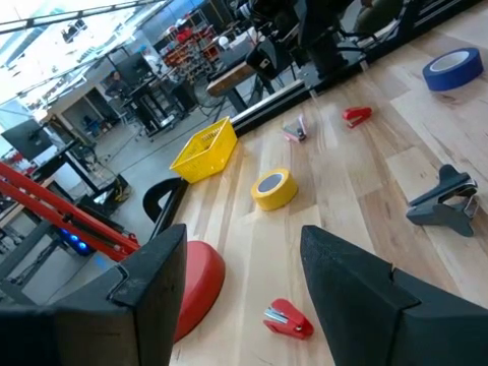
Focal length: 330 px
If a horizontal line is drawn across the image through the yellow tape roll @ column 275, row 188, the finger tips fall below it.
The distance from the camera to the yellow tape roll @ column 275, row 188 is 43.6 cm.
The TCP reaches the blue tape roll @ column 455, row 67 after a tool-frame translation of 27.8 cm to the right, 5.7 cm up and 33.3 cm forward.
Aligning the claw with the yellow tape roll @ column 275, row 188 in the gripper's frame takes 5.9 cm to the right and 9.6 cm down.
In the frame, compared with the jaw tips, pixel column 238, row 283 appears lower.
